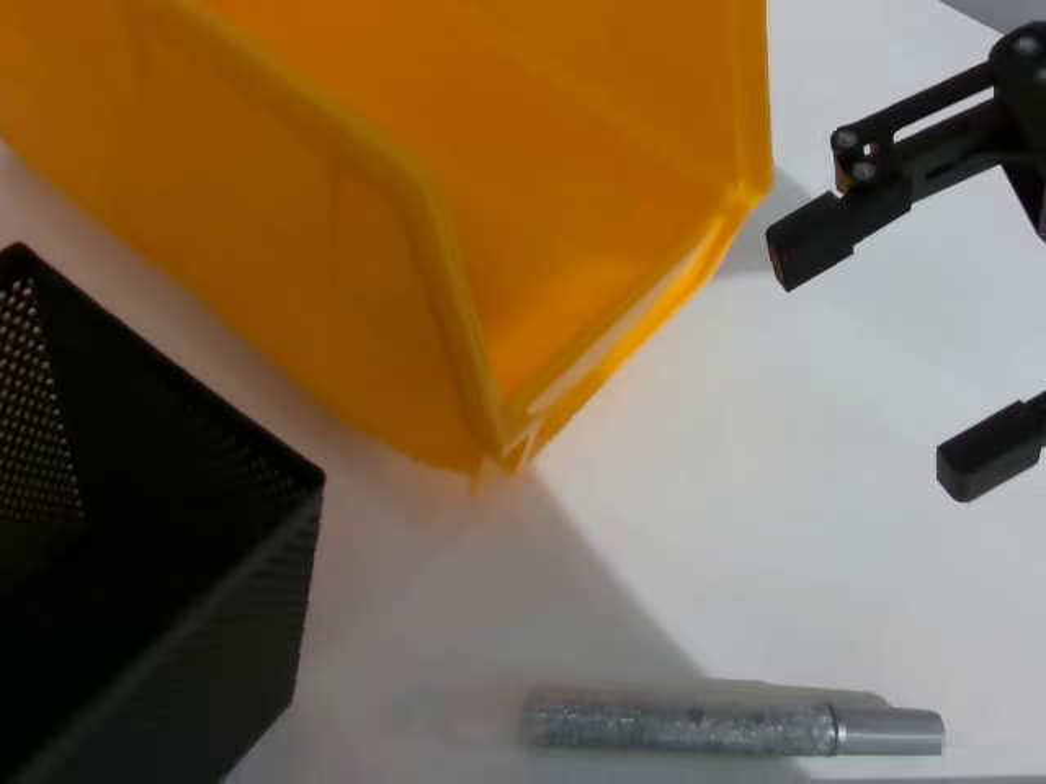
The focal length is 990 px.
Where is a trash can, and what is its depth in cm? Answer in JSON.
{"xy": [411, 214], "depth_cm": 19.5}
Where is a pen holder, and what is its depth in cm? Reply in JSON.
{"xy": [133, 557], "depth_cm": 24.8}
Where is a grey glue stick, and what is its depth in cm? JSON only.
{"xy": [728, 722], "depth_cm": 25.3}
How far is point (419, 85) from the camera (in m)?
0.35
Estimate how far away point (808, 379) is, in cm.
34.5
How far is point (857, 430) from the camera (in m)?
0.34
